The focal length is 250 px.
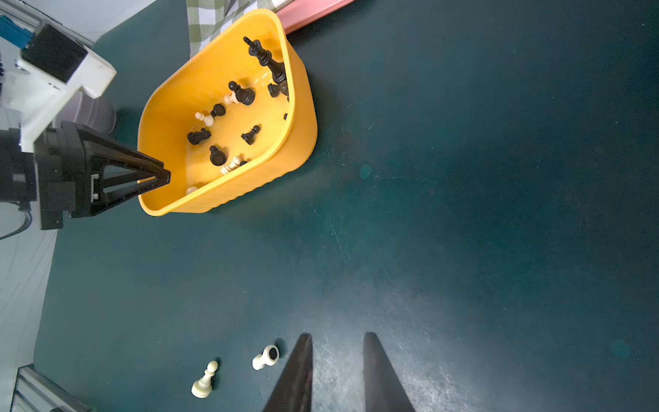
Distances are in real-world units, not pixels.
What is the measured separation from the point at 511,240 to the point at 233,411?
326 millimetres

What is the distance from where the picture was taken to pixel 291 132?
231 millimetres

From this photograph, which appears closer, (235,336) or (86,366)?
(235,336)

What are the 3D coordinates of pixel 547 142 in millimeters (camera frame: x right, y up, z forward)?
(169, 46, 193)

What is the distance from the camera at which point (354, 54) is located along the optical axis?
0.288 meters

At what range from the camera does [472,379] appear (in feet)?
0.616

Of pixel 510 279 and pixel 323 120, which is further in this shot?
pixel 323 120

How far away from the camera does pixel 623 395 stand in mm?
154

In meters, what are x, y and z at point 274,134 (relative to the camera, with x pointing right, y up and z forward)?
(-0.069, 0.084, 0.315)

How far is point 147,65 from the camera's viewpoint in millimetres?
509

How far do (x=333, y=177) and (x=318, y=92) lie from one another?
0.104m

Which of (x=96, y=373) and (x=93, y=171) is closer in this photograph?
(x=93, y=171)

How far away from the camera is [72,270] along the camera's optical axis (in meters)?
0.509

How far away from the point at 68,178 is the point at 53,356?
503 millimetres

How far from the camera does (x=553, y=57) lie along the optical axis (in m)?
0.201

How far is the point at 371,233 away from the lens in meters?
0.243

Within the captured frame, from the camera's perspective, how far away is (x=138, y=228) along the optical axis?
427 millimetres

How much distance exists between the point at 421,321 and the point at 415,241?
6.3 cm

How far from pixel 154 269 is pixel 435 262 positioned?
0.406 meters

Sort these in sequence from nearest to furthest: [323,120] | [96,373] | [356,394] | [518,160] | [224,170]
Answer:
1. [518,160]
2. [356,394]
3. [323,120]
4. [224,170]
5. [96,373]

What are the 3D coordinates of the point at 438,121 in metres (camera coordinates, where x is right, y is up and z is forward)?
(0.102, 0.073, 0.233)

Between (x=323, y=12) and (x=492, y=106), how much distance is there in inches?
8.60

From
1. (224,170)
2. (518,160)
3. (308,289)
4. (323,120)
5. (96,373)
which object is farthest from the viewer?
(96,373)
